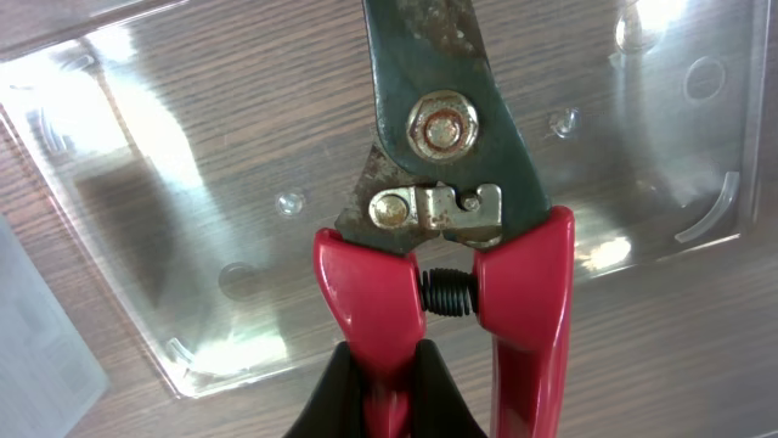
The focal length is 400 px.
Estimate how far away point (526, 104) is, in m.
0.159
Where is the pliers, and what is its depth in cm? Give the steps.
Location: (450, 184)
Edges: (341, 213), (572, 244)
Span in the image = sqrt((572 - 341)^2 + (244 - 213)^2) = 233 px
Real span: about 4.7 cm
Distance from the camera = focal length * real span / span in the image = 400 * 4.7 / 233 = 8.1 cm
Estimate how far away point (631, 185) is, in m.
0.176
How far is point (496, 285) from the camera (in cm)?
8.1
